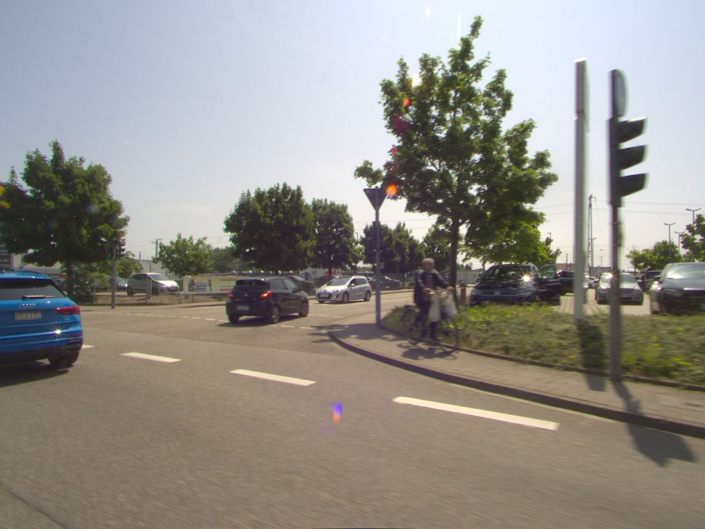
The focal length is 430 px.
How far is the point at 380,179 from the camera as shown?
52.3 ft

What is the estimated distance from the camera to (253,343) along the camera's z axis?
9708 mm

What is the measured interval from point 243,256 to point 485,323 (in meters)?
26.2

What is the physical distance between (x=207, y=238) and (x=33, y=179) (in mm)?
25634

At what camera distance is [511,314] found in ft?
29.5

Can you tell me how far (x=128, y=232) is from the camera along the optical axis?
2657cm

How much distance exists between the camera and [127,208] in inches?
1028

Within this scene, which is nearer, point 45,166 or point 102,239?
point 45,166

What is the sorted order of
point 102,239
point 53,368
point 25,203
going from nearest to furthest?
point 53,368 → point 25,203 → point 102,239

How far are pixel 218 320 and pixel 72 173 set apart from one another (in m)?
17.0

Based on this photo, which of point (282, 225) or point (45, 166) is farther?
point (282, 225)

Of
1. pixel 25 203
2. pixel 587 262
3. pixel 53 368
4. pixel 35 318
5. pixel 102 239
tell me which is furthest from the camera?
pixel 102 239

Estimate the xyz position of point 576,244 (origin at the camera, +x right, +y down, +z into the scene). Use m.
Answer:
(4.35, -0.36, 8.30)

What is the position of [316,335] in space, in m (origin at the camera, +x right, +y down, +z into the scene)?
(-0.91, 1.74, 11.01)

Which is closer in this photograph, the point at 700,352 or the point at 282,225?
the point at 700,352

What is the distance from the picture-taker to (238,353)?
27.3 ft

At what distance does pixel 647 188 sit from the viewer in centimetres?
558

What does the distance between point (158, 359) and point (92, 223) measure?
80.9 feet

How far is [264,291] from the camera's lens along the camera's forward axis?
1339 centimetres

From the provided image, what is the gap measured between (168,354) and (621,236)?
7857 millimetres

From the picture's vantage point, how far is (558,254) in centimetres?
5343

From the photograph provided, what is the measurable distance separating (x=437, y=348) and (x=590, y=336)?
2.61 metres

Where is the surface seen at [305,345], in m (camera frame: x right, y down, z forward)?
(-1.01, 1.69, 9.38)
